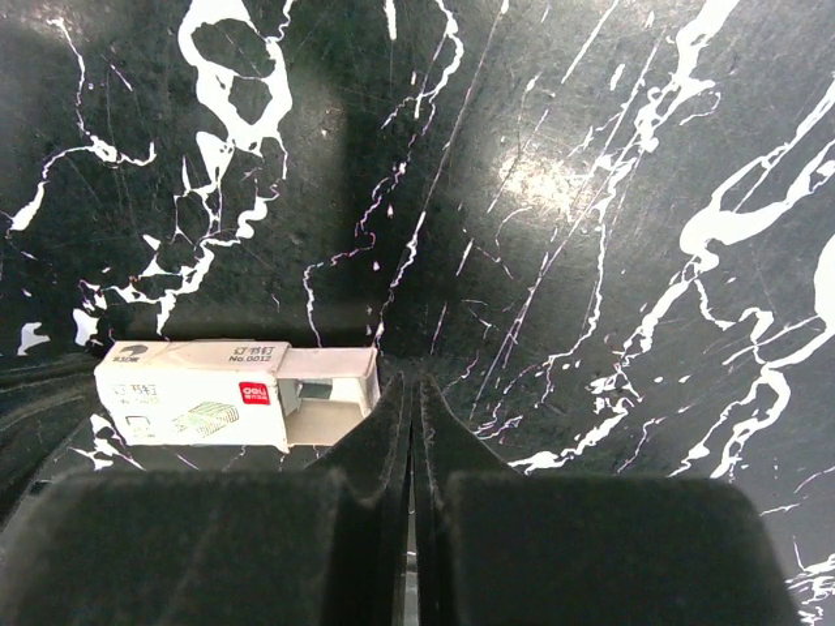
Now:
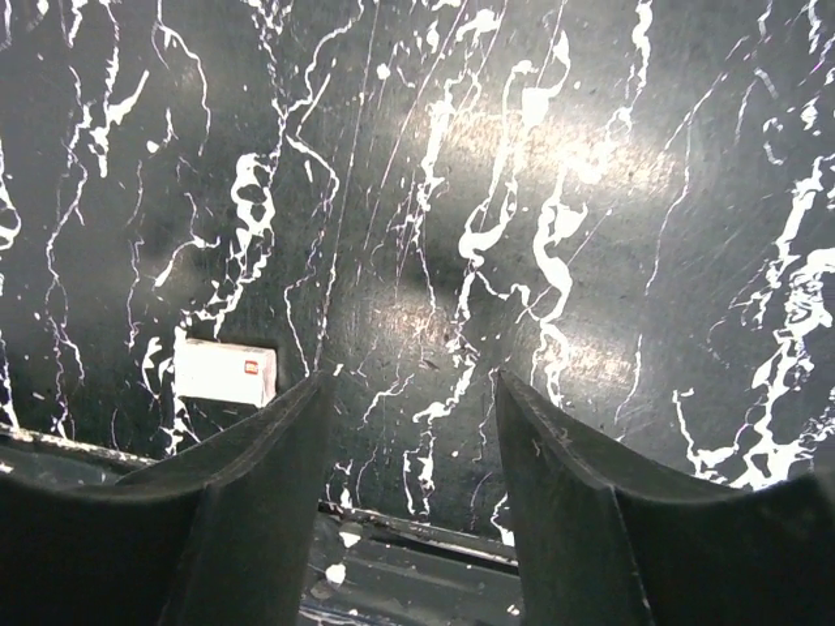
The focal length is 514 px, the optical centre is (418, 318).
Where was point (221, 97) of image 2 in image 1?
out of view
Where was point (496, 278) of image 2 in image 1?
[725, 294]
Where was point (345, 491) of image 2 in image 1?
hidden
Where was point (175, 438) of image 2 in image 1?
[100, 462]
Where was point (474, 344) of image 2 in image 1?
[638, 387]
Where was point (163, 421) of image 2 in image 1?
[75, 441]
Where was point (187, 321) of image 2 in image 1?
[97, 302]
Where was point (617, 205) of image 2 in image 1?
out of view
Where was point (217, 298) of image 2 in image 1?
[158, 267]
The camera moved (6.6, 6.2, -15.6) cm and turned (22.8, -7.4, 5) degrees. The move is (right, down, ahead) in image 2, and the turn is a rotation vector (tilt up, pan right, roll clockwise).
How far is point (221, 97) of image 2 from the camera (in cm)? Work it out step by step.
In image 1: out of view, so can't triangulate
Depth by eye ≈ 27.6 cm
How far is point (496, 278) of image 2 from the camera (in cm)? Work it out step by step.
In image 1: (725, 294)
Lens distortion: small
Without the rotation = (725, 294) rotated by (-22.8, 7.4, -5) degrees = (850, 479)
Disparity in x = 850 - 496 = 354 px
Pixels from centre = 850 - 418 = 432 px
Depth = (focal length × move right - pixels from centre × move ahead) / disparity = (514 × 6.6 - 432 × (-15.6)) / 354 = (3392.4 - (-6739.2)) / 354 = 10131.6 / 354 = 28.6 cm
